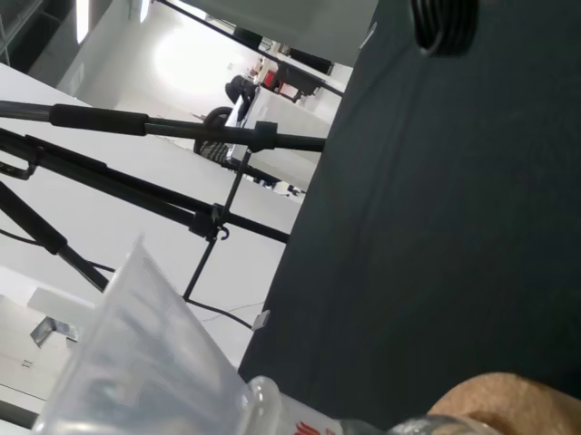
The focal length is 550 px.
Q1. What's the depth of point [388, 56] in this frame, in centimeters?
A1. 58.5 centimeters

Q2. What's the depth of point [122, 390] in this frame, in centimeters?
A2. 9.6 centimeters

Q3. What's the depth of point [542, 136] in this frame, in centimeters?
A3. 23.9 centimeters

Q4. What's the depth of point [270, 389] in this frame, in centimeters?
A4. 12.5 centimeters

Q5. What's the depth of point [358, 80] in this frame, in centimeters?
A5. 68.4 centimeters

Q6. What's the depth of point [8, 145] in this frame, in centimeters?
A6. 79.9 centimeters

